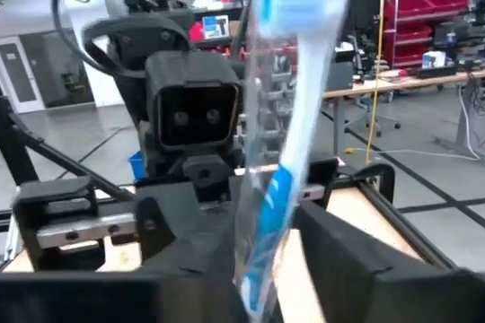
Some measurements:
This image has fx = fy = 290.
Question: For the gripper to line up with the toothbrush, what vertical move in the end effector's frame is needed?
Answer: 2.5 inches up.

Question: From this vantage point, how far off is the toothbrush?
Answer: 2.7 inches or so.

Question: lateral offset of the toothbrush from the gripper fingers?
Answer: My estimate is 0.2 inches right.

